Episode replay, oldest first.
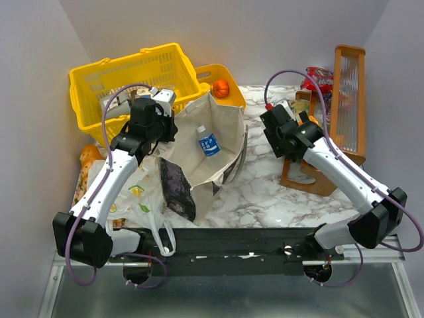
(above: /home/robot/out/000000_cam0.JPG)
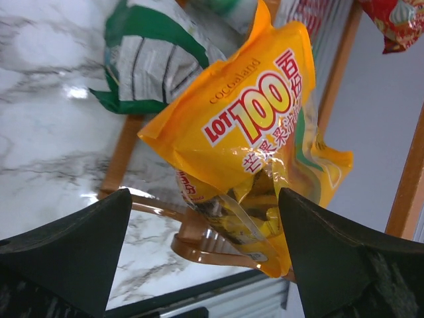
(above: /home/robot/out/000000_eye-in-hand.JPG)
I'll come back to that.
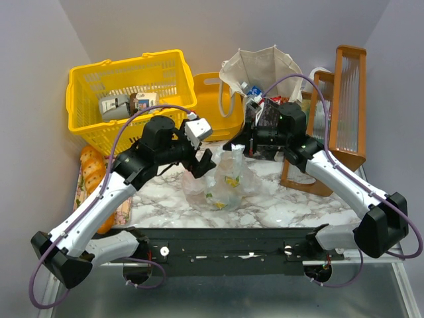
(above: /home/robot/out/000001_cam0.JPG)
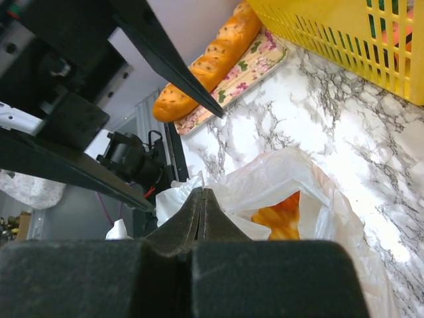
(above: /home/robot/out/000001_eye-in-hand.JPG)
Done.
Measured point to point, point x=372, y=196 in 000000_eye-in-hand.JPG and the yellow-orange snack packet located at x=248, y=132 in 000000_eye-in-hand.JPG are 367 millimetres apart.
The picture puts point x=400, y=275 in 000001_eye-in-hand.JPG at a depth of 298 millimetres.
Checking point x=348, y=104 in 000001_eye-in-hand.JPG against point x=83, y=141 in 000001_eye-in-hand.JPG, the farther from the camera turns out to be point x=348, y=104 in 000001_eye-in-hand.JPG.
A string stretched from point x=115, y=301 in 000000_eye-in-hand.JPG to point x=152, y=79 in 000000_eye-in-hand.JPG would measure 313 millimetres.
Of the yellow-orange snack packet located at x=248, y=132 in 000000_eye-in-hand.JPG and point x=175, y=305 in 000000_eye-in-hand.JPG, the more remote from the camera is point x=175, y=305 in 000000_eye-in-hand.JPG.
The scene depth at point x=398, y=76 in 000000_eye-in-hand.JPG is 389 millimetres.
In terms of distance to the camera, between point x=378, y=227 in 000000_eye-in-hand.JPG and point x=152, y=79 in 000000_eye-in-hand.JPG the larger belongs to point x=378, y=227 in 000000_eye-in-hand.JPG.
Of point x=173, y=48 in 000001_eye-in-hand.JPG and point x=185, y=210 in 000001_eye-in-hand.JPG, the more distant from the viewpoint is point x=173, y=48 in 000001_eye-in-hand.JPG.
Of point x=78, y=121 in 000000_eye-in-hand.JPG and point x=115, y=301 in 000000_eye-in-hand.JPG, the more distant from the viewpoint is point x=115, y=301 in 000000_eye-in-hand.JPG.
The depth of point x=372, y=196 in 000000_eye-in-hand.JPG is 415 millimetres.
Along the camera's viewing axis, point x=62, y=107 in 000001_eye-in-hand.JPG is 176 millimetres out.
